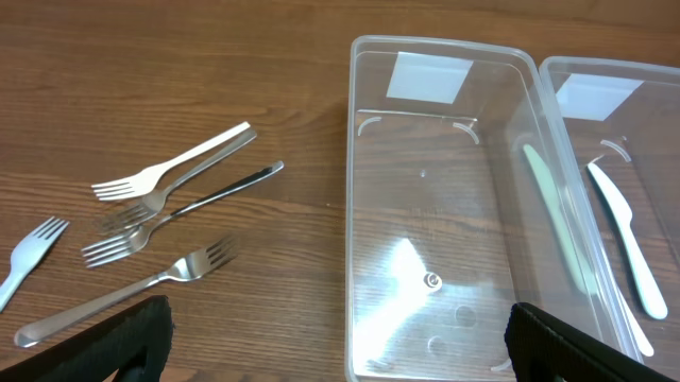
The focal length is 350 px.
fingertip plane to the metal fork located at (114, 248):
7.5 in.
the metal handle located at (249, 136) range from camera:
15.3 in.
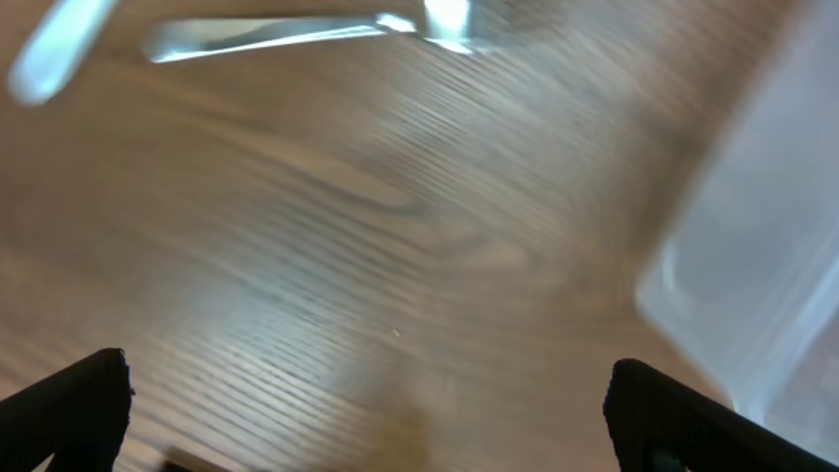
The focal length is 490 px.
fingertip plane to the metal handle located at (182, 40):
6.8 in.
